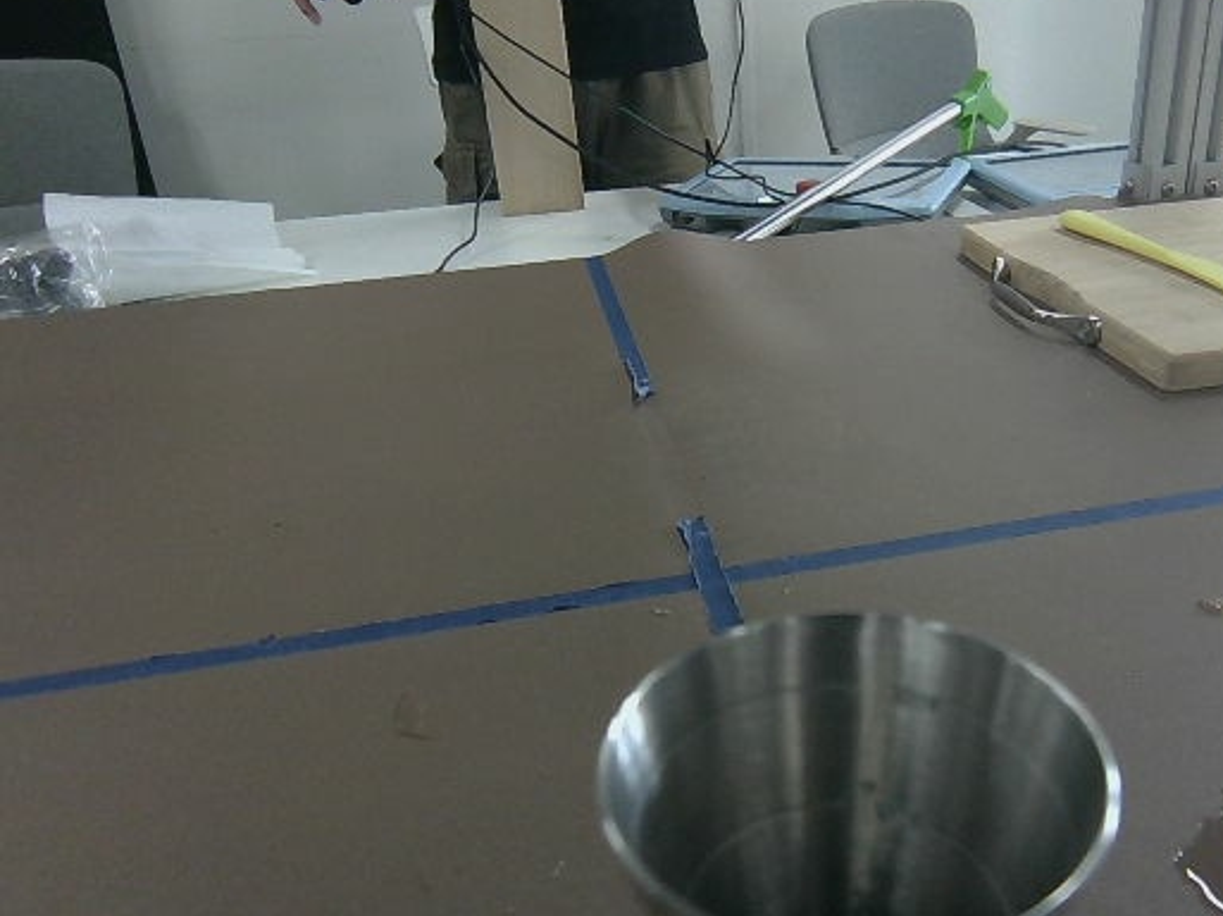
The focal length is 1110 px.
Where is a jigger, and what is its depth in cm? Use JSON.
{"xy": [854, 802], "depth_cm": 19.1}
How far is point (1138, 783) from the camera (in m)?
0.267
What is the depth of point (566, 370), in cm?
52.5
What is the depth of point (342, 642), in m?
0.335
